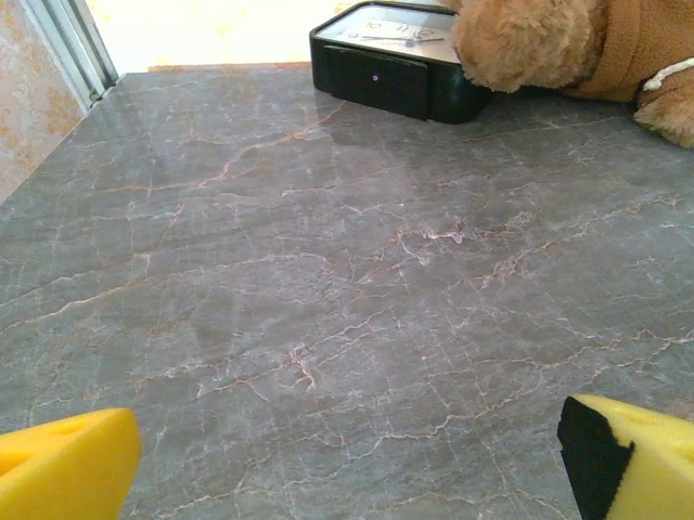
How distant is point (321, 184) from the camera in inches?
10.74

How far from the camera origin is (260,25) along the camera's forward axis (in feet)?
1.33

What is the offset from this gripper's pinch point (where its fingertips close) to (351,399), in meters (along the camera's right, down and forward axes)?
(0.003, 0.022, 0.082)

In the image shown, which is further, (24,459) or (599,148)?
(599,148)

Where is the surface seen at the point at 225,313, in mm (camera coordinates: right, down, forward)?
(-57, 26, 209)

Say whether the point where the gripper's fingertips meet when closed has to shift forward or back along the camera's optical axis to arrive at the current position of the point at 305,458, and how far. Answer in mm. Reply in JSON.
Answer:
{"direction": "forward", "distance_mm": 67}

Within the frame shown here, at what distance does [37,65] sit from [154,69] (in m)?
0.10

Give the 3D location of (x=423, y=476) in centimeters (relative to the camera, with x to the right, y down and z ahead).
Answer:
(3.0, 7.8, 15.4)

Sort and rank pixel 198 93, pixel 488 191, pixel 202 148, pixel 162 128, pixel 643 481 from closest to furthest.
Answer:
1. pixel 643 481
2. pixel 488 191
3. pixel 202 148
4. pixel 162 128
5. pixel 198 93

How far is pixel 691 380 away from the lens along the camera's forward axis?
0.560 feet

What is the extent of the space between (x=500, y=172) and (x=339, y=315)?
0.475 feet

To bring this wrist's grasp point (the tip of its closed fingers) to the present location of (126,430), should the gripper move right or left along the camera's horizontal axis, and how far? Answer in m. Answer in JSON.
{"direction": "left", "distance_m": 0.047}

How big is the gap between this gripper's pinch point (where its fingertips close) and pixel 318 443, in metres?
0.08

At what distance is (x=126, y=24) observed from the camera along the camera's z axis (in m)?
0.42

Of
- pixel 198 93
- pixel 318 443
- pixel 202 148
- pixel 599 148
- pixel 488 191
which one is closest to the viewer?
pixel 318 443

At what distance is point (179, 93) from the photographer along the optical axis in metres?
0.38

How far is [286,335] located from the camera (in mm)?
198

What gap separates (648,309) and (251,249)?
0.20m

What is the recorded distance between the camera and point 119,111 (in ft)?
1.19

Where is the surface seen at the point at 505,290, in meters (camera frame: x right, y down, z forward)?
(0.080, 0.015, 0.207)

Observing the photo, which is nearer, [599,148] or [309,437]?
[309,437]

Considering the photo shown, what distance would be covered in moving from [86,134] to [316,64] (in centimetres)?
19.3

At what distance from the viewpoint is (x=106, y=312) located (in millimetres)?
215

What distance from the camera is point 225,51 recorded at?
426 mm

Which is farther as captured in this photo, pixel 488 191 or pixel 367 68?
pixel 367 68

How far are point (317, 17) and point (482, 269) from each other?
1.008 feet

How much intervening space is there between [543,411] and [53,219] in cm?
29.4
